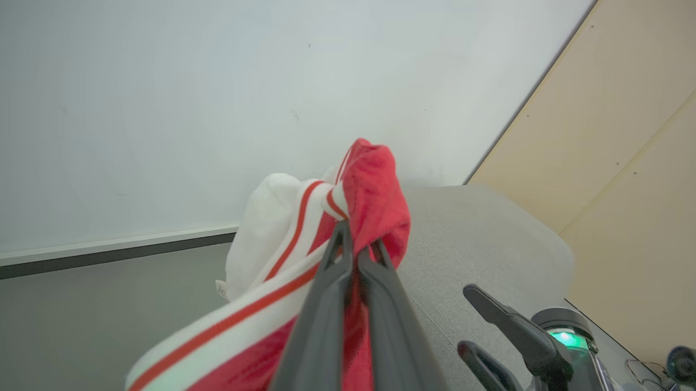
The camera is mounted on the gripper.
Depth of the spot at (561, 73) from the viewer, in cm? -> Around 127.8 centimeters
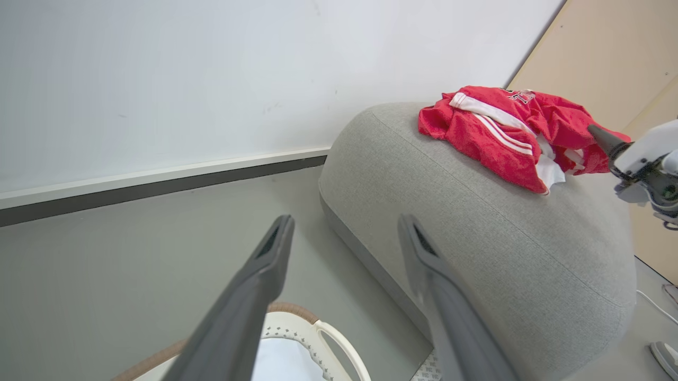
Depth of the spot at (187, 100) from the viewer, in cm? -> Around 49.5 centimeters
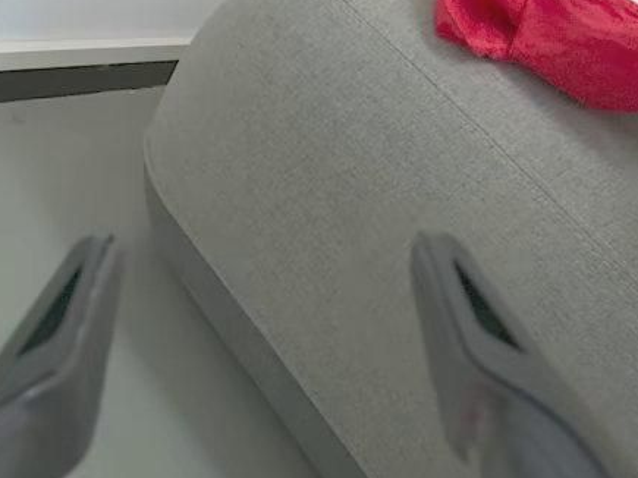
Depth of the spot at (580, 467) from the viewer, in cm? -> Around 7.1 centimeters
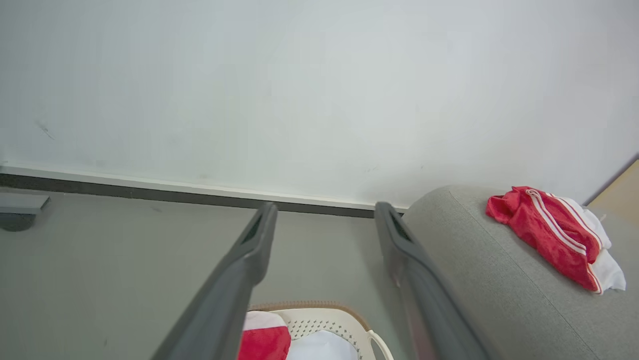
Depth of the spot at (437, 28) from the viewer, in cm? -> Around 57.5 centimeters
